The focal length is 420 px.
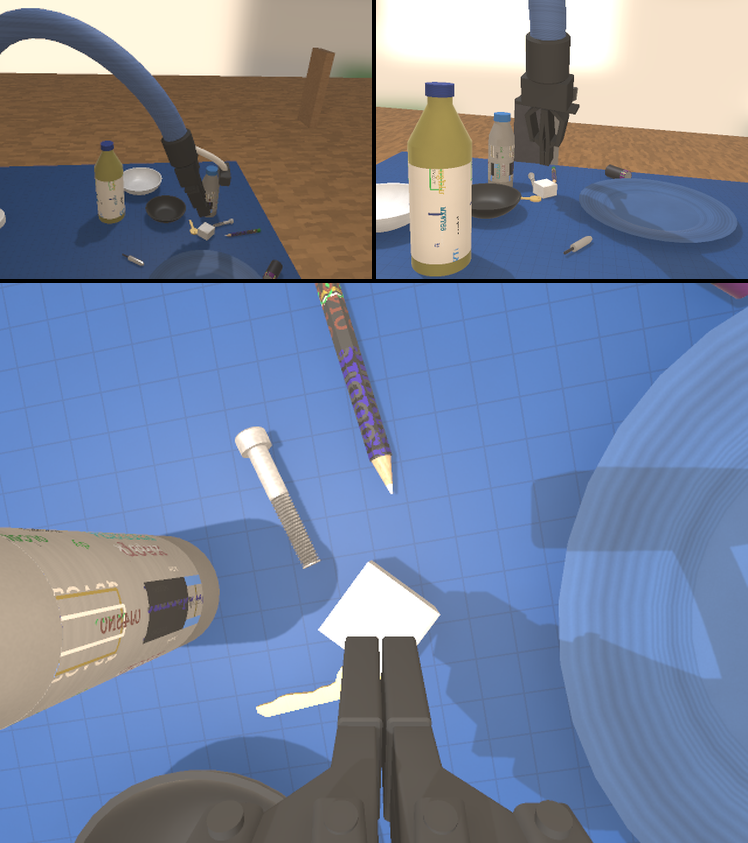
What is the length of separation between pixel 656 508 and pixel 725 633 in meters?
0.06

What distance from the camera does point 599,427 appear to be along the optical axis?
162 mm

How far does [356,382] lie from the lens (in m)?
0.16

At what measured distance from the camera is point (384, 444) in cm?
15.8

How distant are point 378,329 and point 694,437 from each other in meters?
0.12

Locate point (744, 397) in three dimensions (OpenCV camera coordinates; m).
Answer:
(0.131, -0.059, 0.148)

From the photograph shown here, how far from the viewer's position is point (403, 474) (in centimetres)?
16.6

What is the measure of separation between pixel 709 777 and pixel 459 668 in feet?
0.32

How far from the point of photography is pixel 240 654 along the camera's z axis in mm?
172

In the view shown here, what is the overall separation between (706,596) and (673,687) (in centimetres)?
3.6

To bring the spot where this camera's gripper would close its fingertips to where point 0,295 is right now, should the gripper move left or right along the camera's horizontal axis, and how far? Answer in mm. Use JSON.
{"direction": "left", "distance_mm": 155}

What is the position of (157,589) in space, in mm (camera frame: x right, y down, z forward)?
(-66, 8, 129)

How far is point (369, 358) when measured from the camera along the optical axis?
16.5 centimetres

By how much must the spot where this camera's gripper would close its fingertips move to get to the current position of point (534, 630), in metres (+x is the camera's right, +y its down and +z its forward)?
(0.062, -0.002, 0.062)

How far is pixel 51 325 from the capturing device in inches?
6.75

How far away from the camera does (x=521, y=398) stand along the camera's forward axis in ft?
0.53

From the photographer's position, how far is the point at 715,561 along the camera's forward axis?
158 mm

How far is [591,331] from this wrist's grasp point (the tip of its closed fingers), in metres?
0.15

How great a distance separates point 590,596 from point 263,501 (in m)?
0.13

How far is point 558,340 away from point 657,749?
0.518ft

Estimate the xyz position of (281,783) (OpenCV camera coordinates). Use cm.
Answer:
(-3.8, 9.1, 17.4)
